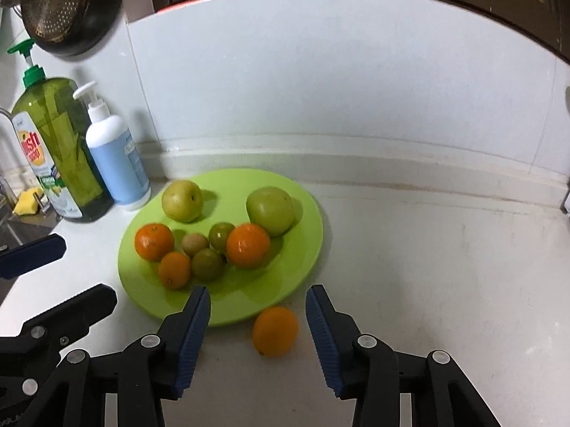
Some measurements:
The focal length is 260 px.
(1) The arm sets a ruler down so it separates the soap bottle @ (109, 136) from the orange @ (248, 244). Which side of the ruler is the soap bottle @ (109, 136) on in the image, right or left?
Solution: left
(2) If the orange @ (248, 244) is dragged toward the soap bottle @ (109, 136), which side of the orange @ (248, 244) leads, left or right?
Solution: left
